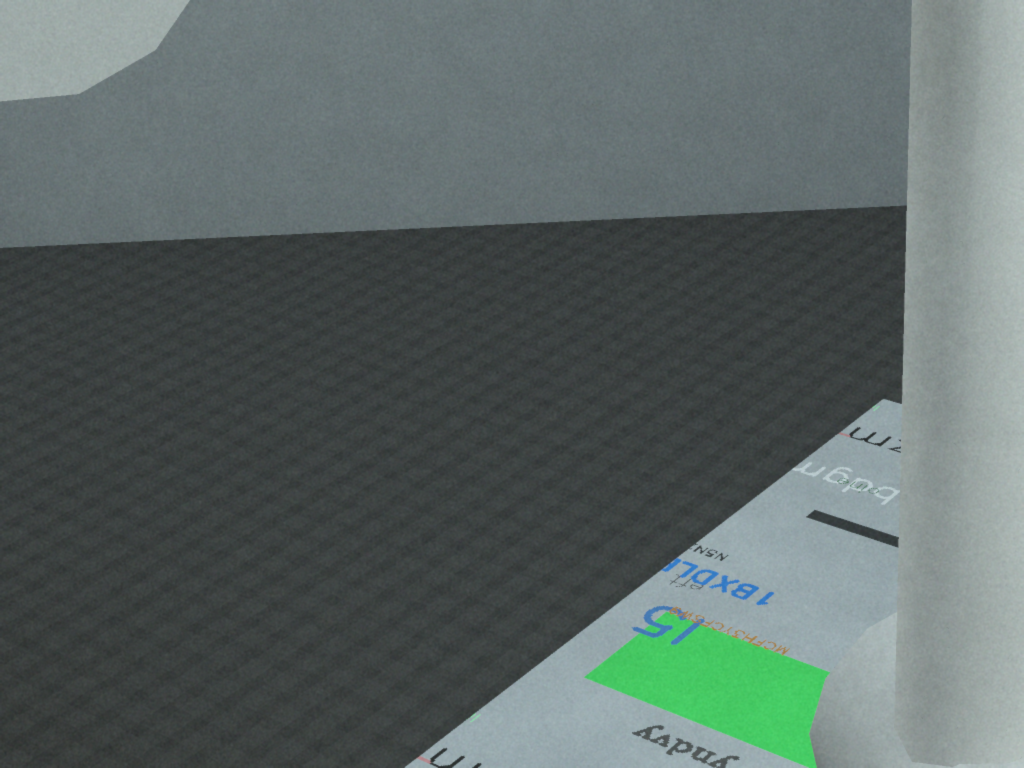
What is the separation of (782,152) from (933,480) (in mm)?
2854

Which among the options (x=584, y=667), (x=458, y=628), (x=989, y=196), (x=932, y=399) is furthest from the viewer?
(x=458, y=628)

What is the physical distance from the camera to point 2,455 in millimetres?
2786

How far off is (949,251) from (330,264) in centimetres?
278.9

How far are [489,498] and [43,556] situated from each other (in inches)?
20.19

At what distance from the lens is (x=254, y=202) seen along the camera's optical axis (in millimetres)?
3351

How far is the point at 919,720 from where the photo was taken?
574 millimetres

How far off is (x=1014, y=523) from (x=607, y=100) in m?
2.811

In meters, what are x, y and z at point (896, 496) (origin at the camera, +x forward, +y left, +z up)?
(1.079, -0.182, -0.053)

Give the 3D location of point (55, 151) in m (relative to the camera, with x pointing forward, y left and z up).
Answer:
(3.300, 0.661, 0.337)

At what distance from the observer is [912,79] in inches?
20.11

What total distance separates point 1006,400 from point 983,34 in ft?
0.282

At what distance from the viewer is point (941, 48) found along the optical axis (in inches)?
19.39

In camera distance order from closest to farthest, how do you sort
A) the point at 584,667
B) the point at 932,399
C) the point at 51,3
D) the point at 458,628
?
the point at 51,3, the point at 932,399, the point at 584,667, the point at 458,628

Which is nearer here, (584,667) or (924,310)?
(924,310)

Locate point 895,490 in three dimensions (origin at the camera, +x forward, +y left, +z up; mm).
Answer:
(1084, -182, -51)

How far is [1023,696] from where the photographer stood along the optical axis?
0.551m

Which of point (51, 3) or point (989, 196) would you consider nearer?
point (51, 3)

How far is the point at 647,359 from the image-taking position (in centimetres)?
296.8

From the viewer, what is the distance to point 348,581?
250.1 centimetres

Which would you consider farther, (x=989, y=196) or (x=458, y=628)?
(x=458, y=628)

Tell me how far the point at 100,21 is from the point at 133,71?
9.341ft

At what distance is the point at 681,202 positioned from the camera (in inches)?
133.20
